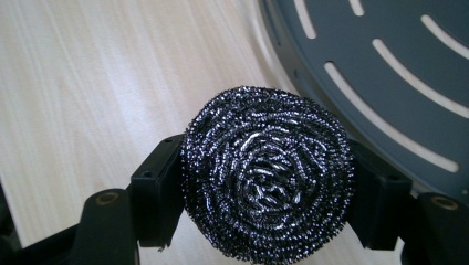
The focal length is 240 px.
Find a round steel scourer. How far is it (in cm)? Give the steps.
Pixel: (268, 170)
Edge pixels: (183, 175), (352, 175)
Size in the image = 352 − 183 = 169 px
Physical size ≈ 4.7 cm
Distance = focal length × physical size / size in the image = 240 × 4.7 / 169 = 6.7 cm
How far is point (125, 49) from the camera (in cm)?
19.0
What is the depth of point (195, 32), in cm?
18.8
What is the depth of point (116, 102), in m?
0.186
